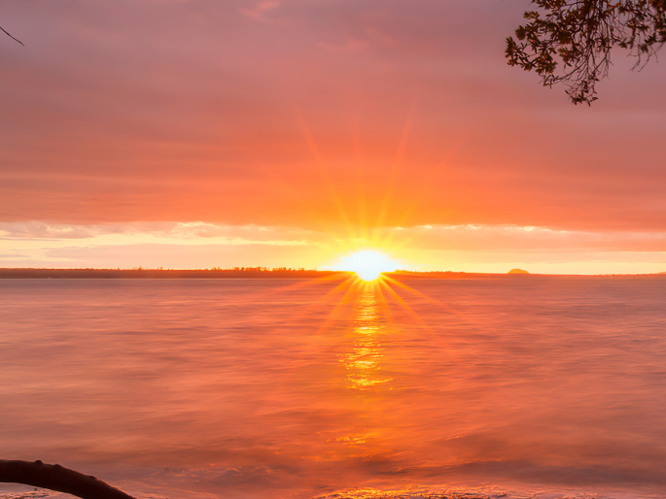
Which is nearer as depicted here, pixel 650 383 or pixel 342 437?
pixel 342 437

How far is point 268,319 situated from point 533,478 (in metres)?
40.3

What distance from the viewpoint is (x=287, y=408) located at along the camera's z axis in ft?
49.1

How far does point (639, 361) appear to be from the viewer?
20.6 meters

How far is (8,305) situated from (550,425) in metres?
67.2

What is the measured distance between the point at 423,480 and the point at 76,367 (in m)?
16.8

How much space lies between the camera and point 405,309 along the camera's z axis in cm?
6303

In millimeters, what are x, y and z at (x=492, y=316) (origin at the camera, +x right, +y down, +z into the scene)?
(10081, 4245, 48225)

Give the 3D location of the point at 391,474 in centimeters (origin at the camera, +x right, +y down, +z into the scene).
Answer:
(72, 263, 913)

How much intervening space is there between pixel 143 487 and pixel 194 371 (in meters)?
12.5

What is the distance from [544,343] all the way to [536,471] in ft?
65.9

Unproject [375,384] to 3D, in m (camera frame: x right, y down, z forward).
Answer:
(1.07, 3.08, 17.91)

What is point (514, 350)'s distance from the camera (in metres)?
25.2

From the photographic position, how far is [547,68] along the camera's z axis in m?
8.44

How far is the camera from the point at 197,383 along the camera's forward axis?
754 inches

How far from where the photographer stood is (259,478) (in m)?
9.45

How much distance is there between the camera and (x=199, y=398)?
54.8ft

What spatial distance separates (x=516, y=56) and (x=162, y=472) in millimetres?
6427

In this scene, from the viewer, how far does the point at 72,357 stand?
26.7 metres
